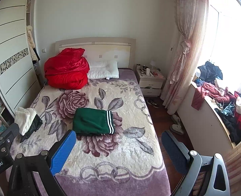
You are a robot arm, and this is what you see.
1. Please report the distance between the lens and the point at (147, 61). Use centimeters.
177.0 centimeters
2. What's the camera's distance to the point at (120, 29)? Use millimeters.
1401 millimeters
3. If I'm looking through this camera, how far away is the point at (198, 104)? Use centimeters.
118.6 centimeters
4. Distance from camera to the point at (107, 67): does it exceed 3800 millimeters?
no
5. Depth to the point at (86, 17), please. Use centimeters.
119.7 centimeters
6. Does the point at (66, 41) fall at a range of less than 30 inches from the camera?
no
